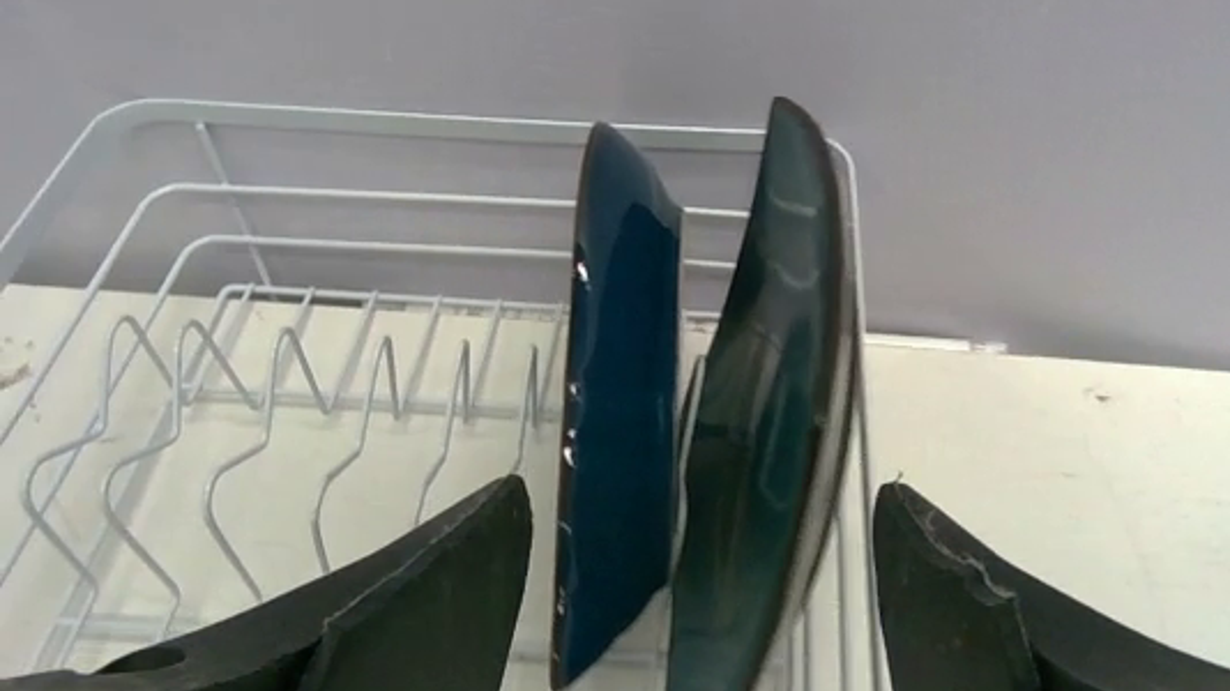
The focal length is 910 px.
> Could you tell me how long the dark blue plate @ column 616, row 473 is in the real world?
~15.2 centimeters.
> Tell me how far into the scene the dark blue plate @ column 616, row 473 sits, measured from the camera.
~24.8 centimeters.
